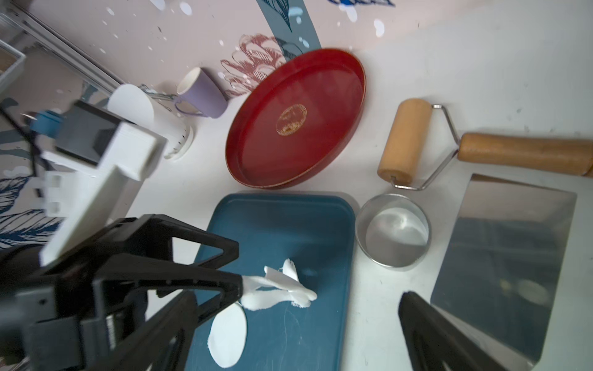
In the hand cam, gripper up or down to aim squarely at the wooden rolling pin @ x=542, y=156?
up

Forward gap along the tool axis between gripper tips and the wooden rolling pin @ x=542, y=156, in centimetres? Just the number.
10.9

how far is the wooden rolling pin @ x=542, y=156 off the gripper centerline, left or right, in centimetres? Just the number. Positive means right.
+21.0

